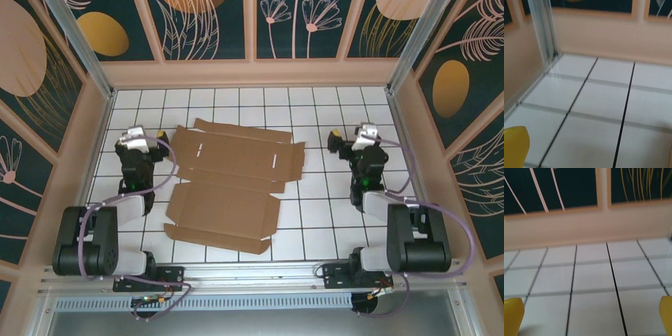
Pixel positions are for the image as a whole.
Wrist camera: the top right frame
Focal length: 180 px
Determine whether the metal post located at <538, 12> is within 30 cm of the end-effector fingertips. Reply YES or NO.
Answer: NO.
